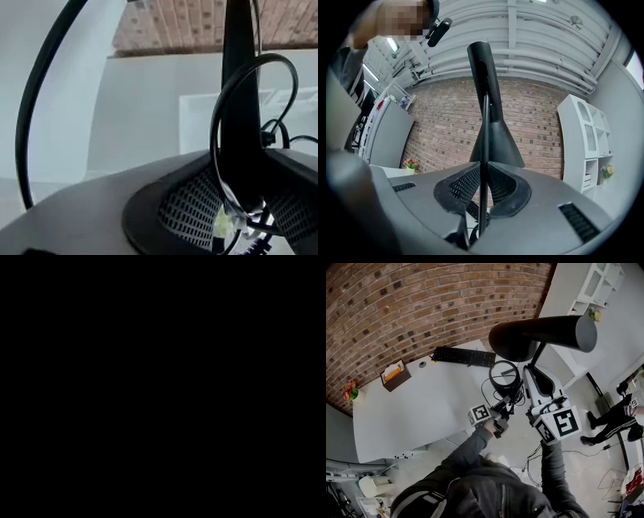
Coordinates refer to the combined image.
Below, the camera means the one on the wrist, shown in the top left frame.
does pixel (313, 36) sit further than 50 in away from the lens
nope
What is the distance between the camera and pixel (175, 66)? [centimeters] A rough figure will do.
89
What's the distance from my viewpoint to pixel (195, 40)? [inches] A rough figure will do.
34
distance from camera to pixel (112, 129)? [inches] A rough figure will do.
36
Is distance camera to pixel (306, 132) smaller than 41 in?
nope
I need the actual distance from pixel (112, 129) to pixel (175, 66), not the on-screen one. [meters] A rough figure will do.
0.44
